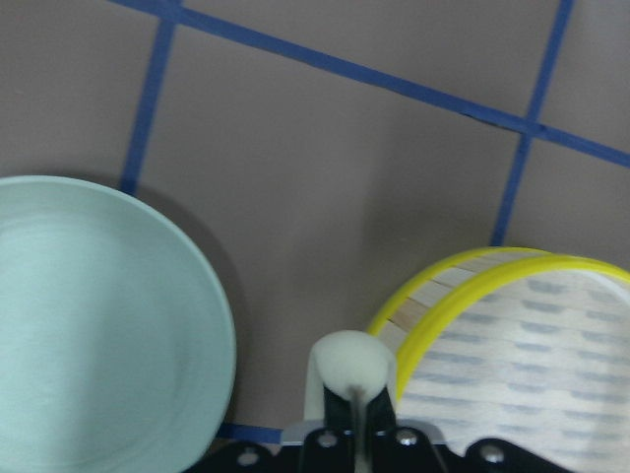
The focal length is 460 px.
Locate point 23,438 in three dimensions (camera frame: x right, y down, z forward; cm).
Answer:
(-17.0, 11.6, 26.0)

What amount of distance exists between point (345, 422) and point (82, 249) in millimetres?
199

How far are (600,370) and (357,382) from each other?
24.2 centimetres

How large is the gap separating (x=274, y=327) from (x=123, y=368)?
0.299ft

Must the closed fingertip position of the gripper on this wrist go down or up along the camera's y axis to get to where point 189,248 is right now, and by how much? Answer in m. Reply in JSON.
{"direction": "up", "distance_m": 0.051}

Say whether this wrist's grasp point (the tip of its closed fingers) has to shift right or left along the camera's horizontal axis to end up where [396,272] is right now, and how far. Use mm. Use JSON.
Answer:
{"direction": "right", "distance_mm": 39}

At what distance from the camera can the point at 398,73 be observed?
0.292m

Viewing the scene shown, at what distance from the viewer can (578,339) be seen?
0.986 ft

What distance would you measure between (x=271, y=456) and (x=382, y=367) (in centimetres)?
5.7

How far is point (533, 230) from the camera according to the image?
32.0 centimetres

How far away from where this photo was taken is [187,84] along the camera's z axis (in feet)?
0.876

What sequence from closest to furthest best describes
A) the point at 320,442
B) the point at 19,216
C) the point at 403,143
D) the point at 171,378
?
the point at 320,442, the point at 19,216, the point at 171,378, the point at 403,143

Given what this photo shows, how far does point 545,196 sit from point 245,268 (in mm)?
214

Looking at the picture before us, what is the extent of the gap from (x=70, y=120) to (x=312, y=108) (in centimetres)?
13.9

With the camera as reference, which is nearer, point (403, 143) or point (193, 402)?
point (193, 402)

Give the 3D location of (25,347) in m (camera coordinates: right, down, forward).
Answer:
(-0.166, 0.063, 0.256)

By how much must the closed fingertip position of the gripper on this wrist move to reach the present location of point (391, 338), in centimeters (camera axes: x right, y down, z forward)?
(3.0, 0.1, 10.4)

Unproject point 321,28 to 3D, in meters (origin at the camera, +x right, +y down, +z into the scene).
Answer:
(0.001, -0.128, 0.280)

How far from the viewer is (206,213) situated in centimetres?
27.4

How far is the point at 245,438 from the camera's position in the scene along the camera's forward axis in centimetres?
28.9

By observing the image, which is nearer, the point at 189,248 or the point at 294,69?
the point at 189,248

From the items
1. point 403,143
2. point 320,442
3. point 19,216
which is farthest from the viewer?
point 403,143

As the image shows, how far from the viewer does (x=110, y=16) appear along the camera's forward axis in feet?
0.840

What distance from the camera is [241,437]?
289mm

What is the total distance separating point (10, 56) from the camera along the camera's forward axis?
0.247 m

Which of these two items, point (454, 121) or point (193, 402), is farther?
point (454, 121)

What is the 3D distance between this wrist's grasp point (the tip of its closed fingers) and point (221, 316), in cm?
11.8
